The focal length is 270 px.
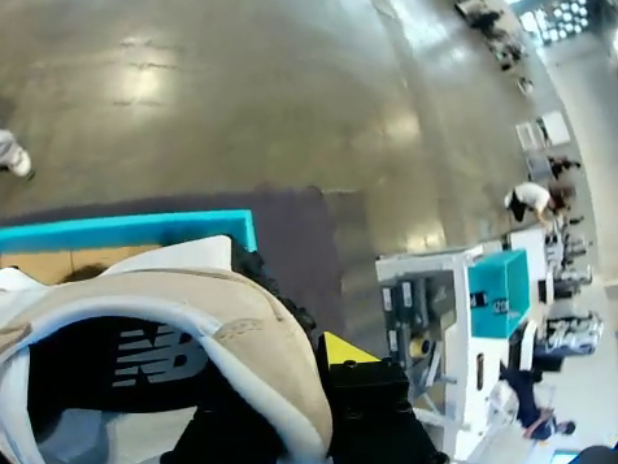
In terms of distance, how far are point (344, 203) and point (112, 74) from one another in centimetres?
134.9

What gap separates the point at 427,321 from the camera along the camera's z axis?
1.05m

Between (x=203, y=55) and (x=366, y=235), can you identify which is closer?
(x=366, y=235)

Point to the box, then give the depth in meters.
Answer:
(95, 233), 0.197 meters

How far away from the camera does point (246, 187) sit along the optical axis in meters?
1.28

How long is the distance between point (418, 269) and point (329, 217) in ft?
2.33

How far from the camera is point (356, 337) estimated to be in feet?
1.62

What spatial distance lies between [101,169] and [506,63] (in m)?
8.64

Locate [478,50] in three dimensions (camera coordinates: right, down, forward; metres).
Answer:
(4.349, -4.662, 4.834)

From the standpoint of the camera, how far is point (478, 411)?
880mm

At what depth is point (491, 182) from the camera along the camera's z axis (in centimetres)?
312.8

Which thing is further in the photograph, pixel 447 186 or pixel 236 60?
pixel 447 186

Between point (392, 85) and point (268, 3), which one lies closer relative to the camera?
point (268, 3)

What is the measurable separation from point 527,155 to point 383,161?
5.45m

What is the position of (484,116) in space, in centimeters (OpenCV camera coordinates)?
(297.6, -195.7, 362.5)

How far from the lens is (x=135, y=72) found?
100.8 cm

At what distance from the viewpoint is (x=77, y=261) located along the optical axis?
259 mm

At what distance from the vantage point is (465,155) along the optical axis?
2.73 meters
